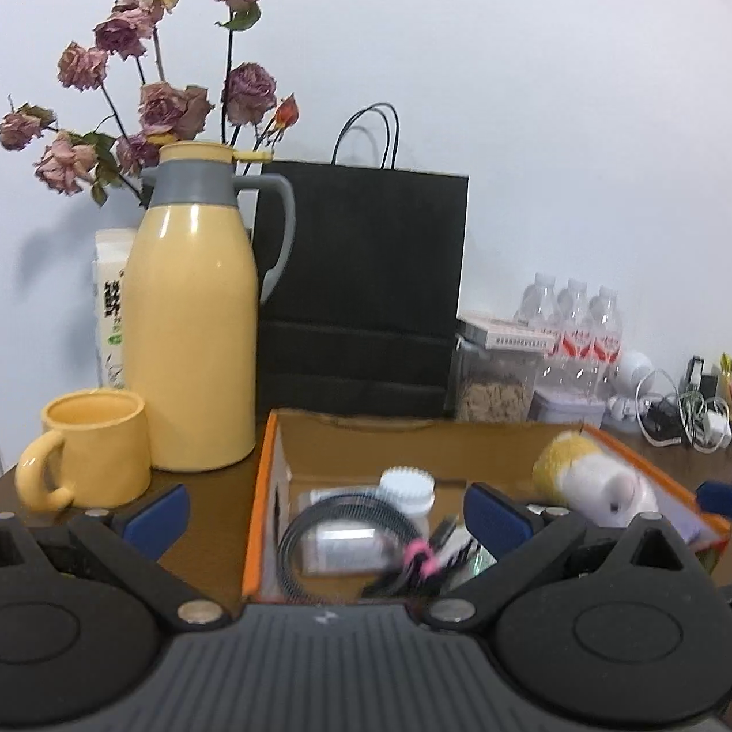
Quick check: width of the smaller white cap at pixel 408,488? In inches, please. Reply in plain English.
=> My estimate is 1.5in.
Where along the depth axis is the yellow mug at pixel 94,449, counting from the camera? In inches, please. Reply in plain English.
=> Approximately 11.5in.
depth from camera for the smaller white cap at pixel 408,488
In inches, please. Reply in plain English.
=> Somewhere near 10.7in.
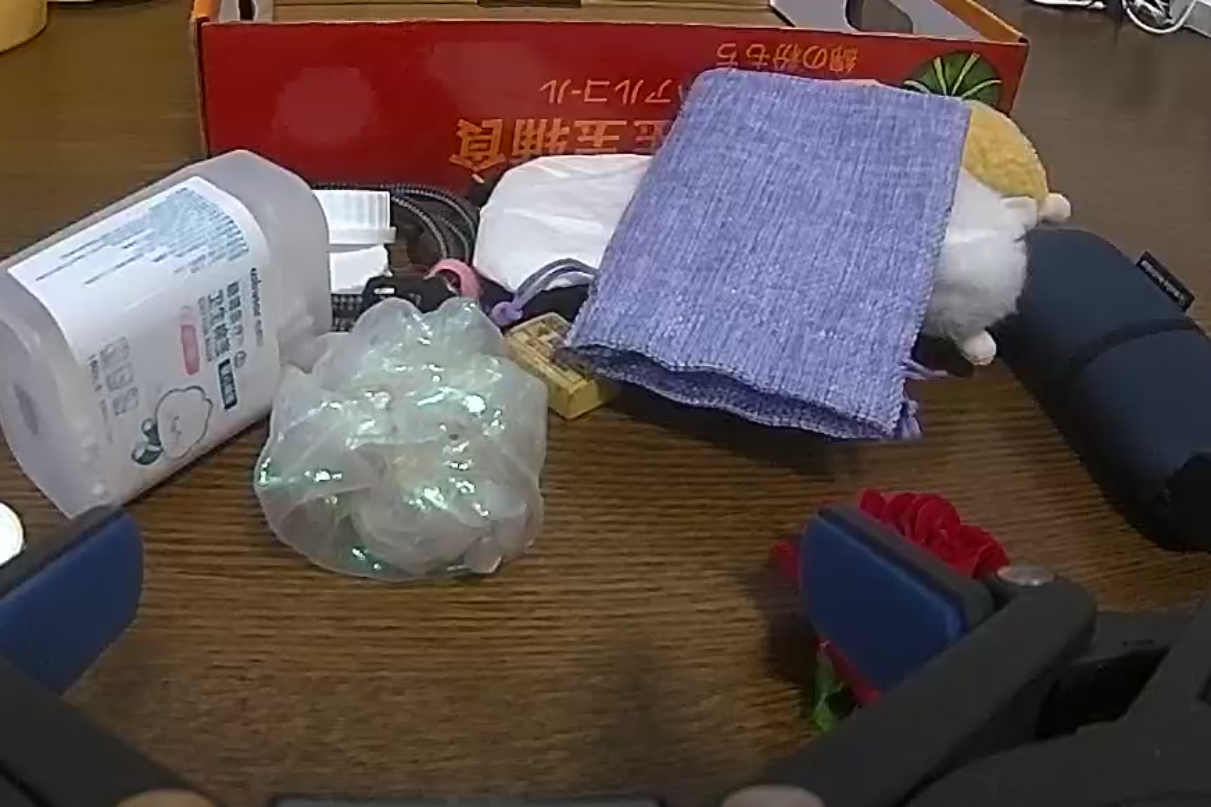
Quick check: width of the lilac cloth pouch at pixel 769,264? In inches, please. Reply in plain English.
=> My estimate is 3.5in.
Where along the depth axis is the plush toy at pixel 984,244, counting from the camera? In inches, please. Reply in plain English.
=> Approximately 10.8in.
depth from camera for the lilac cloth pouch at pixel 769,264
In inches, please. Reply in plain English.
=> Somewhere near 10.7in.
